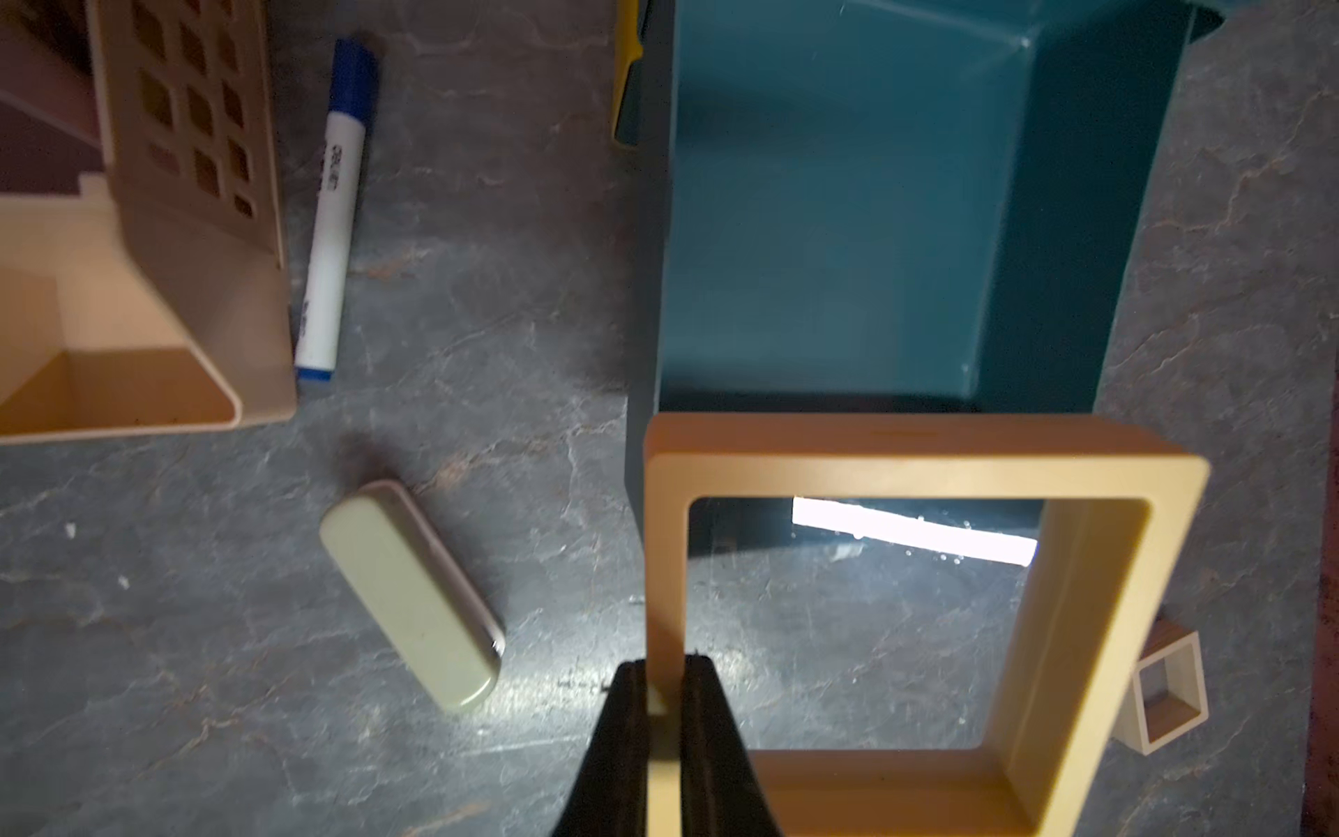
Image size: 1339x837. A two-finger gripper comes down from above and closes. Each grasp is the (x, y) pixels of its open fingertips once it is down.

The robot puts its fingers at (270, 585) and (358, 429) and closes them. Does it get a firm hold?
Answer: No

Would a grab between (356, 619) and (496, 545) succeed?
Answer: Yes

